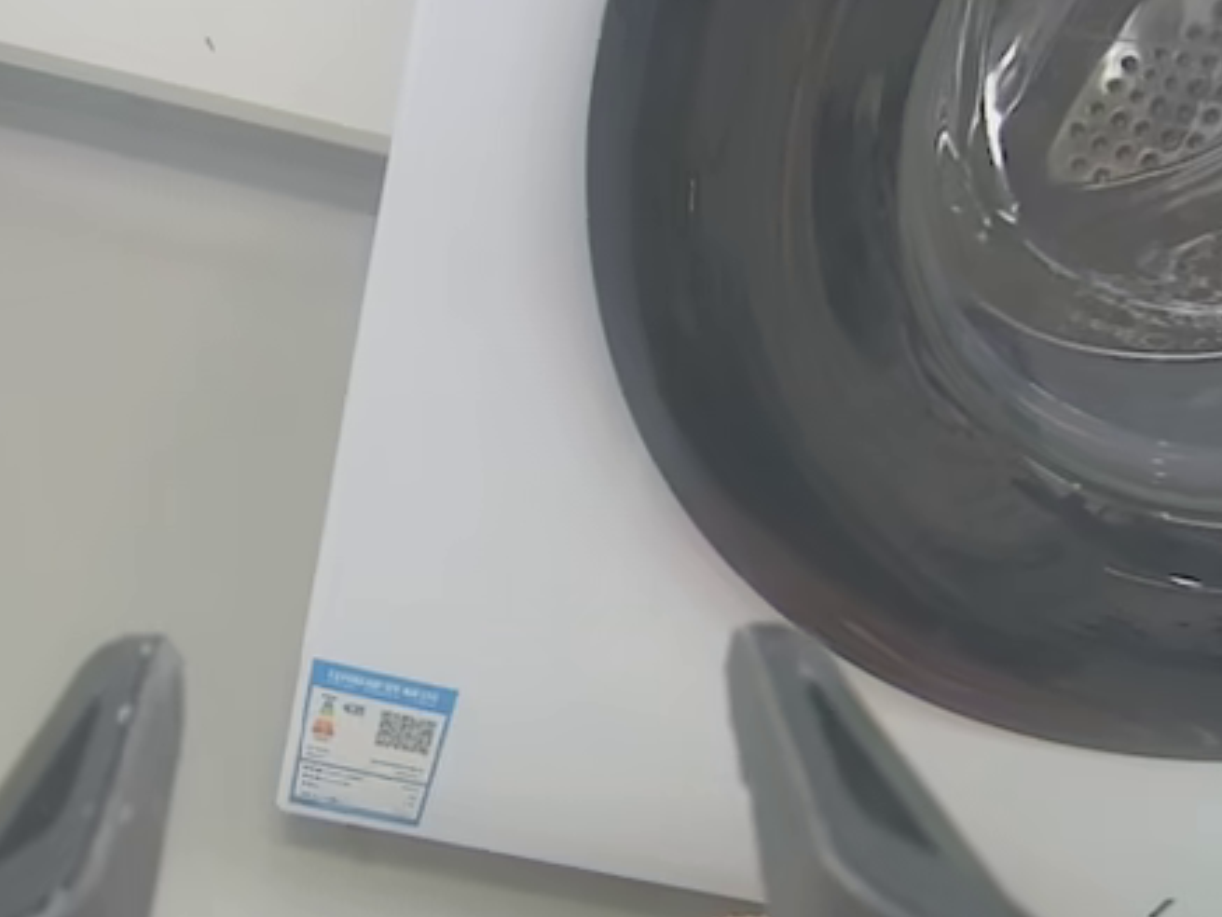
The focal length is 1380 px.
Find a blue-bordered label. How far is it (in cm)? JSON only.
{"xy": [376, 728], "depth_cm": 65.2}
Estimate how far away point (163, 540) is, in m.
0.871
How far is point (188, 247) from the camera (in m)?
1.125
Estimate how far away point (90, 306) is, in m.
1.043
